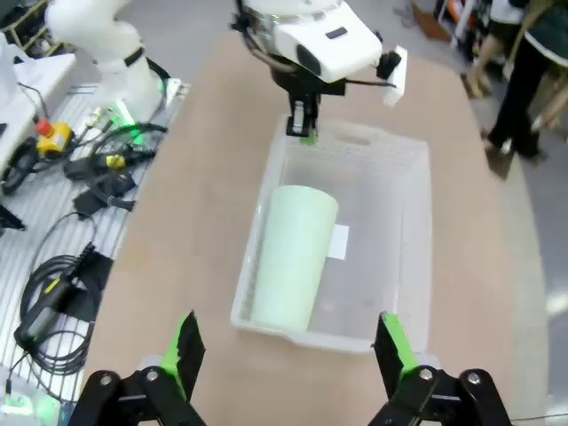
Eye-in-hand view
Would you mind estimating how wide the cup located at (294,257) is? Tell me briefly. Looks like 72 mm.
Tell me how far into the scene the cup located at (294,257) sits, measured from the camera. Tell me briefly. I'd estimate 333 mm.
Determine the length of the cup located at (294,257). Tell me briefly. Roughly 154 mm at its longest.
